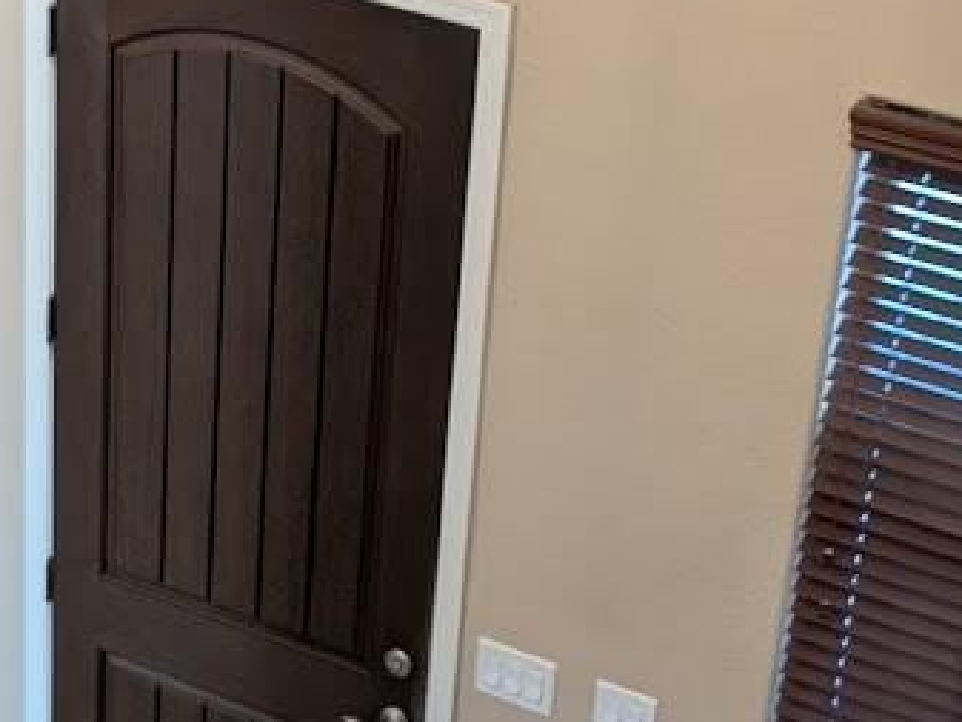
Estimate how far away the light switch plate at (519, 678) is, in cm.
438.7
